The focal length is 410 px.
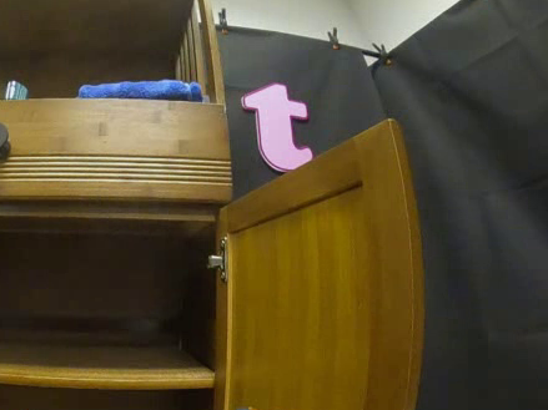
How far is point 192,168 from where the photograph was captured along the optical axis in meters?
0.483

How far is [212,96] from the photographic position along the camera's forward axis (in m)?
0.594

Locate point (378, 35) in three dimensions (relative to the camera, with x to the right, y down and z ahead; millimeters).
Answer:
(703, -1114, 2138)

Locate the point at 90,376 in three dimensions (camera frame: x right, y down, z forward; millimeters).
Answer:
(-207, 235, 398)

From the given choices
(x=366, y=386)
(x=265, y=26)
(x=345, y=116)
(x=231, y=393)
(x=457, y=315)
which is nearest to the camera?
(x=366, y=386)

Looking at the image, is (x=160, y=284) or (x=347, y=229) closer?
(x=347, y=229)

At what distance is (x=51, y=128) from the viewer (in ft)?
1.418

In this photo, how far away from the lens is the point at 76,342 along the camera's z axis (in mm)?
668

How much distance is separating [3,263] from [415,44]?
1.460m

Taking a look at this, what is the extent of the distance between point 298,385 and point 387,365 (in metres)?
0.112

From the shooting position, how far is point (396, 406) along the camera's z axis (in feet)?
0.684

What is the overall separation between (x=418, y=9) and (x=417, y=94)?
980 mm

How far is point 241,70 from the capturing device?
3.809 feet

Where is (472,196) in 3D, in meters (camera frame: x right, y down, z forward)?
(0.562, -0.043, 1.017)

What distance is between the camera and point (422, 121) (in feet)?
4.002

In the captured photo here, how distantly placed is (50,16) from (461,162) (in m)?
1.134

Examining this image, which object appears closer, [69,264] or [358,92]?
[69,264]

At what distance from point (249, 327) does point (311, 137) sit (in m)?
0.849

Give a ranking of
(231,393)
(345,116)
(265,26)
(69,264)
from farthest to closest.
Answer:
(265,26) → (345,116) → (69,264) → (231,393)

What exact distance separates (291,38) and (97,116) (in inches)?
41.07

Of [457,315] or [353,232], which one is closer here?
[353,232]

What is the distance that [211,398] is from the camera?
1.621 ft

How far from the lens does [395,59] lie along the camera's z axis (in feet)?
4.449
